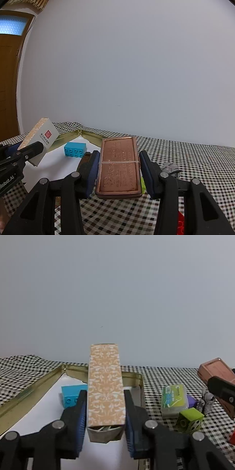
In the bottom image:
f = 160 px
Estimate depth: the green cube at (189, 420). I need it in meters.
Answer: 0.189
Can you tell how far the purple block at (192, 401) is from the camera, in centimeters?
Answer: 25.8
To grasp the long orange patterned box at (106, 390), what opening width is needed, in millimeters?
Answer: 24
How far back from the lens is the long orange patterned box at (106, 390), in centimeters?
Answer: 10.5
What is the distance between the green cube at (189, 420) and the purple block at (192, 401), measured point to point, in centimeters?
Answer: 8.3
